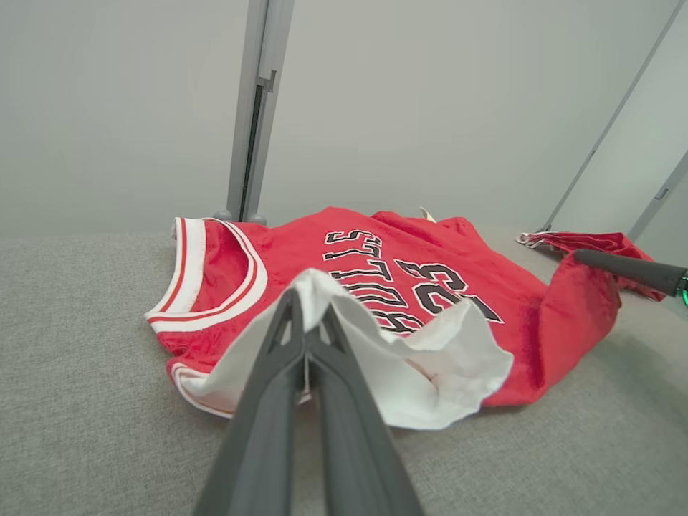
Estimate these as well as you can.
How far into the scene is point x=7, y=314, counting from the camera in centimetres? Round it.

20 cm

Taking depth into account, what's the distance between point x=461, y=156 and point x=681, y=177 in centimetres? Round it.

72 cm

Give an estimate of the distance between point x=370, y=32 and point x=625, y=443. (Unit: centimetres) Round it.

66 cm

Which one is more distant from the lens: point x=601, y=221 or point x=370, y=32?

Point x=601, y=221

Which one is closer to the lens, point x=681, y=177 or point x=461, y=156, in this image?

Point x=461, y=156

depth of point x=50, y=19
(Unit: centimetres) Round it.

41 cm

